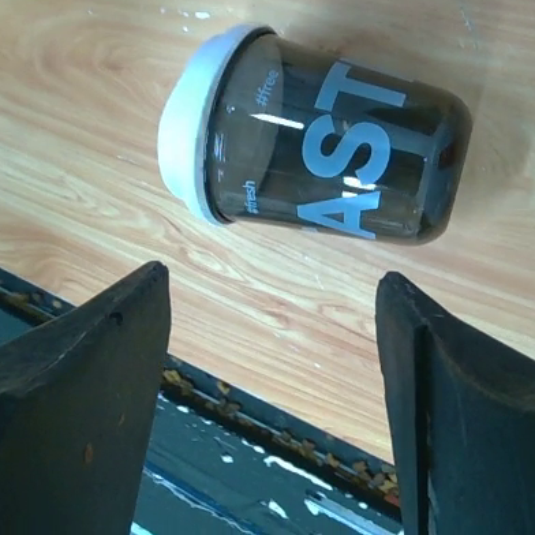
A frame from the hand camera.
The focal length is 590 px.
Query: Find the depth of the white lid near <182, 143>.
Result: It's about 226 mm away.
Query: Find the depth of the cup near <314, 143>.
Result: It's about 218 mm away.
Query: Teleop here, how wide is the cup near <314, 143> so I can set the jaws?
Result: Looks like 70 mm.
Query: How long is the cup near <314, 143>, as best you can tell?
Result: 116 mm.
